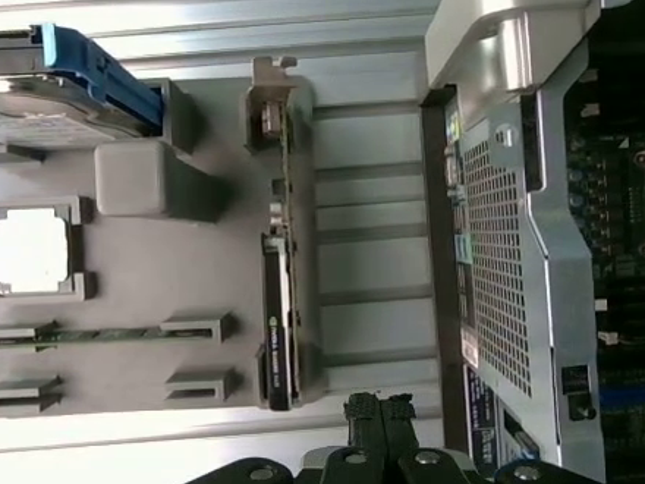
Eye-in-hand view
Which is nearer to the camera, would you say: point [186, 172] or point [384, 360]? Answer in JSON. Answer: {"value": "point [186, 172]"}
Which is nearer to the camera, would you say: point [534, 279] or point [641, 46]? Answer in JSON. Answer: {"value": "point [534, 279]"}
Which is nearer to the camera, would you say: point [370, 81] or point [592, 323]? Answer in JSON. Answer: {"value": "point [592, 323]"}
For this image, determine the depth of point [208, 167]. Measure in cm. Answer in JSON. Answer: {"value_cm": 36.8}
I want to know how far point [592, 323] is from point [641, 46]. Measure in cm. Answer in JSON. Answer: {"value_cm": 21.6}
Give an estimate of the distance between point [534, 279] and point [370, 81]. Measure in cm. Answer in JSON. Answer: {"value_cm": 20.1}
